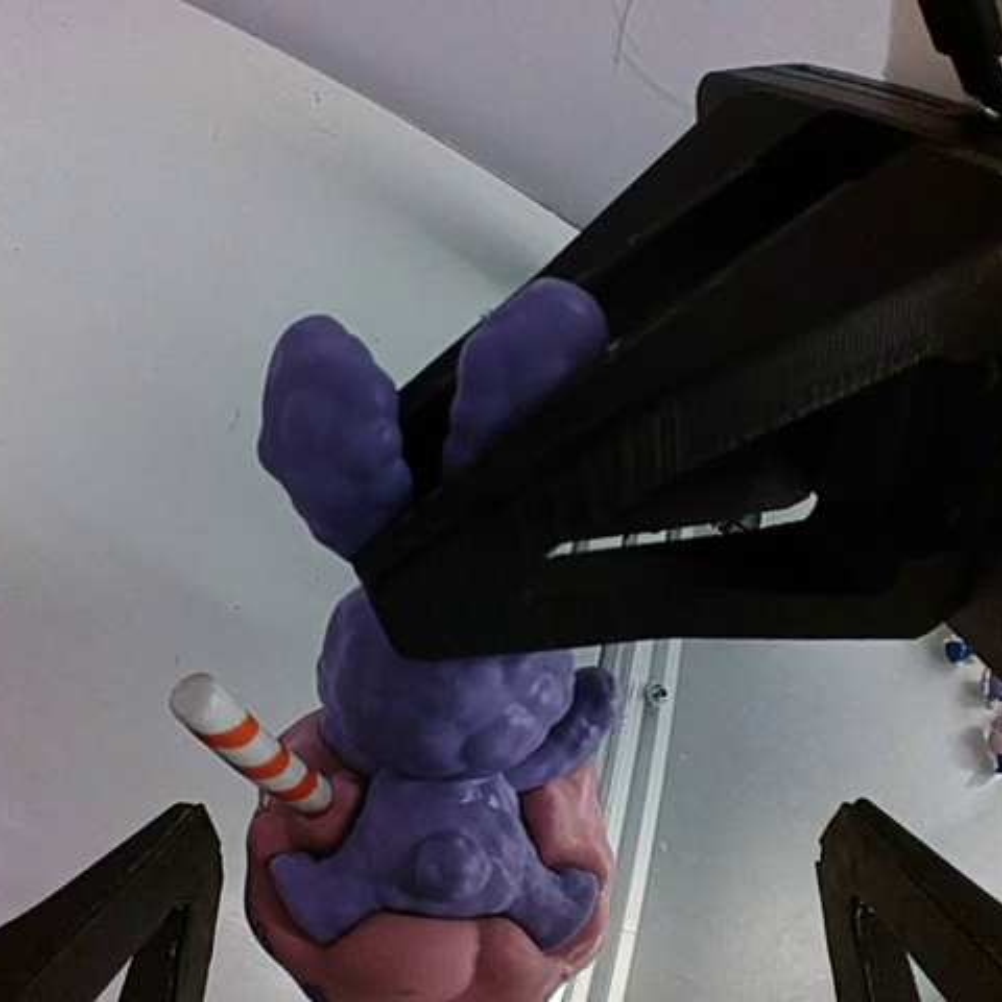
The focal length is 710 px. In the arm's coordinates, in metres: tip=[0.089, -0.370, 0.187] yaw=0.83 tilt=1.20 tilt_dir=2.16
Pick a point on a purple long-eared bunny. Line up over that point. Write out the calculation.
Purple long-eared bunny: pixel (451, 740)
Going straight down, the gripper lands at: (520, 856)
Offset right in the image: about -0.018 m
Offset up in the image: about 0.011 m
Image right, in the arm's axes = (cos(yaw), sin(yaw)) = (cos(0.83), sin(0.83)) = (0.675, 0.738)
Image up, in the arm's axes = (-sin(yaw), cos(yaw)) = (-0.738, 0.675)
Move = offset right * image right + offset up * image up = -0.018 * (0.675, 0.738) + 0.011 * (-0.738, 0.675) = (-0.020, -0.006) m
Target = tip + move = (0.089, -0.370) + (-0.020, -0.006) = (0.069, -0.376) m
Length of the move = sqrt((-0.020)^2 + (-0.006)^2) = 0.021 m
Lined up already (within 0.02 m)? 0.021 >= 0.02, so no
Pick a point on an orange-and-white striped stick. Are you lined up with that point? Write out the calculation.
Orange-and-white striped stick: pixel (211, 714)
Going straight down, the gripper lands at: (520, 856)
Offset right in the image: about -0.047 m
Offset up in the image: about 0.007 m
Image right, in the arm's axes = (cos(yaw), sin(yaw)) = (cos(0.83), sin(0.83)) = (0.675, 0.738)
Image up, in the arm's axes = (-sin(yaw), cos(yaw)) = (-0.738, 0.675)
Move = offset right * image right + offset up * image up = -0.047 * (0.675, 0.738) + 0.007 * (-0.738, 0.675) = (-0.037, -0.030) m
Target = tip + move = (0.089, -0.370) + (-0.037, -0.030) = (0.052, -0.400) m
Length of the move = sqrt((-0.037)^2 + (-0.030)^2) = 0.048 m
Lined up (within 0.02 m)? 0.048 >= 0.02, so no
